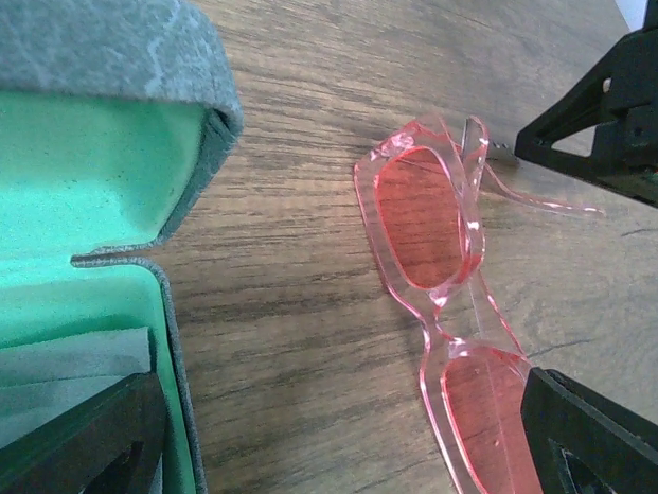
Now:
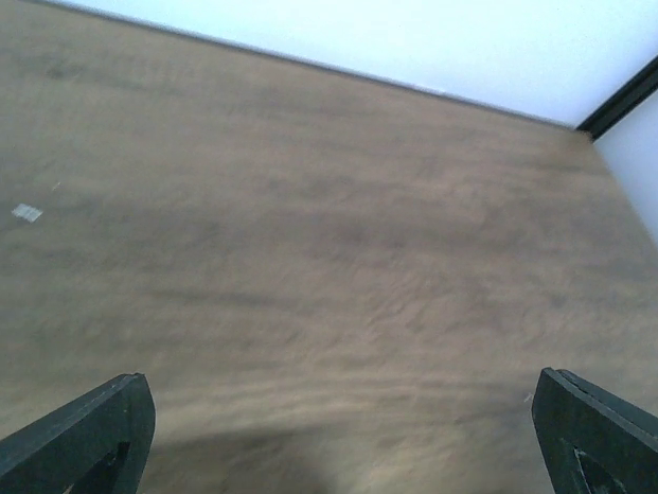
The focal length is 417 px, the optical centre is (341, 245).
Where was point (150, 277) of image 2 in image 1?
out of view
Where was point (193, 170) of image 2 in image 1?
out of view
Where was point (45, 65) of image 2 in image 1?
out of view
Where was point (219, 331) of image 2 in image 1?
out of view
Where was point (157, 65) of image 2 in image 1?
out of view
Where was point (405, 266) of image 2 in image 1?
out of view
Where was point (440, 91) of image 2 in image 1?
out of view
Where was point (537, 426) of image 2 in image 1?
on the gripper
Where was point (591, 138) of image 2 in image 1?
out of view
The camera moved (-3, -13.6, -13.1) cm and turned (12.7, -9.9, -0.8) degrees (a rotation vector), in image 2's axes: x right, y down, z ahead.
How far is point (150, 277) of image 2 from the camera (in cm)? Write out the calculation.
In image 1: out of view, so can't triangulate
Estimated depth ≈ 29.0 cm
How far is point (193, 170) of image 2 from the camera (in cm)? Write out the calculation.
In image 1: out of view, so can't triangulate
Estimated depth ≈ 35.1 cm
